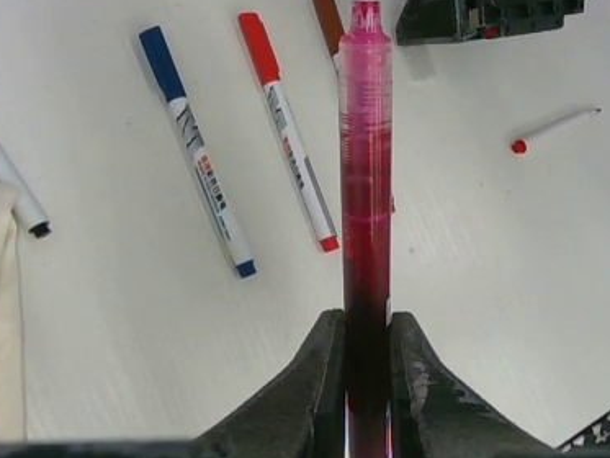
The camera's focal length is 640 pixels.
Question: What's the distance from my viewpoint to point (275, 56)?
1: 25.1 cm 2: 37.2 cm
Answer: 2: 37.2 cm

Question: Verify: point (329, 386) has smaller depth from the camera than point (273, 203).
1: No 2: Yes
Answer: 2: Yes

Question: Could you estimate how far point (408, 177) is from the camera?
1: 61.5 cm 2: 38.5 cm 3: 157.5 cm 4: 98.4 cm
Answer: 2: 38.5 cm

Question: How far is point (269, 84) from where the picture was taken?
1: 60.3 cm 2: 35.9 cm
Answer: 2: 35.9 cm

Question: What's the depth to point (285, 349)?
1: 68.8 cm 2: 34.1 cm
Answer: 2: 34.1 cm

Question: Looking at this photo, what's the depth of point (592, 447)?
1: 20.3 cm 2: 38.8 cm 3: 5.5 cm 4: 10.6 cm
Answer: 2: 38.8 cm

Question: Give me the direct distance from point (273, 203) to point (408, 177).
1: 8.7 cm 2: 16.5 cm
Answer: 1: 8.7 cm

